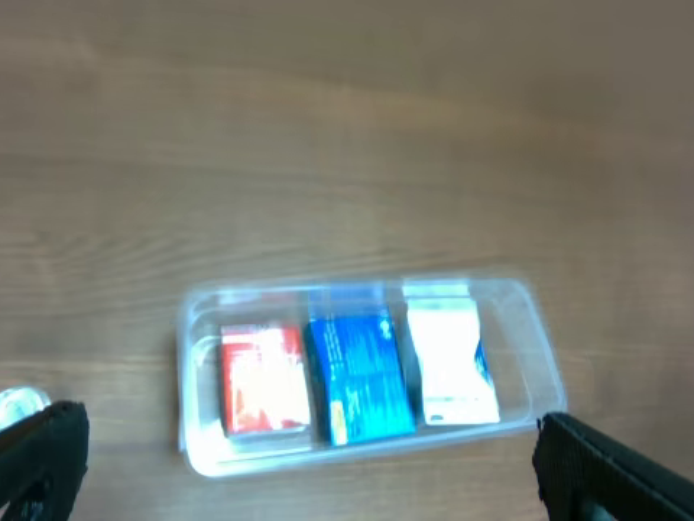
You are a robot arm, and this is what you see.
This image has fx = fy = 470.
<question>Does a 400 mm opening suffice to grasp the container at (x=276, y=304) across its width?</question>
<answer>Yes</answer>
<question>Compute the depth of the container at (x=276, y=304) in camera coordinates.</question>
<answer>0.471 m</answer>
